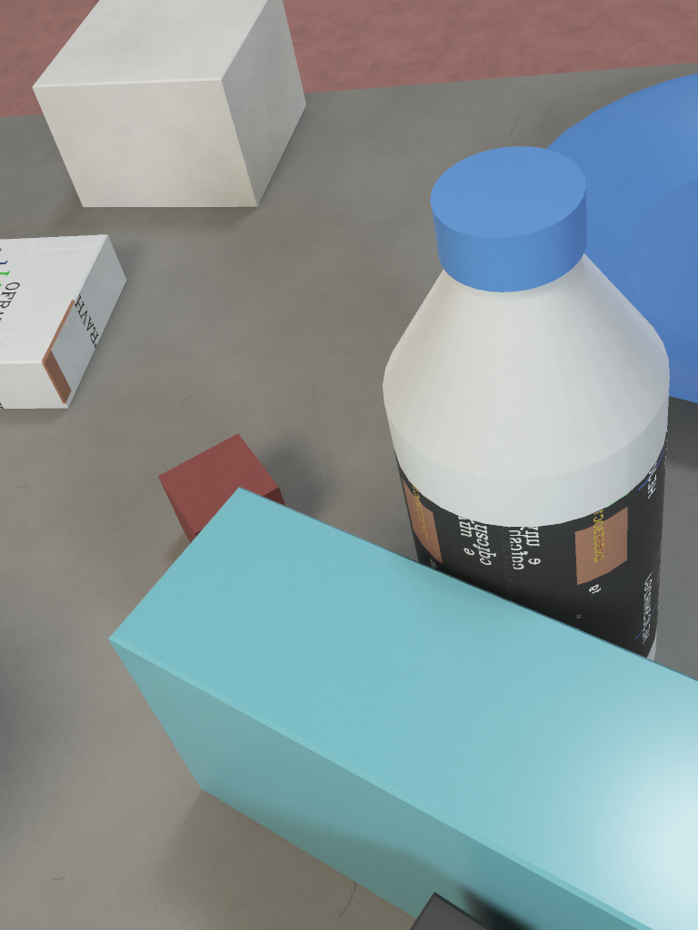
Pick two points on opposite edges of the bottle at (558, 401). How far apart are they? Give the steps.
Physical size ≈ 6.2 cm
Edge pixels: (384, 392), (667, 407)
Apparent size = √((667 - 384)² + (407 - 392)²) = 283 px
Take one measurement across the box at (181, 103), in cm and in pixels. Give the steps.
Physical size ≈ 13.4 cm
Edge pixels: (39, 103), (305, 103)
Apparent size = 305 - 39 = 266 px
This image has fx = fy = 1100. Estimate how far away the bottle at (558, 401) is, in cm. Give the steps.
Distance = focal length · physical size / apparent size = 1100 · 6.2 / 283 = 24.1 cm
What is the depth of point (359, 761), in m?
0.226
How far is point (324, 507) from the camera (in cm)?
38.2
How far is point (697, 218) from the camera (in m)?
0.444
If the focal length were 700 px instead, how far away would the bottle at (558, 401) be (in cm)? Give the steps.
Distance = focal length · physical size / apparent size = 700 · 6.2 / 283 = 15.3 cm
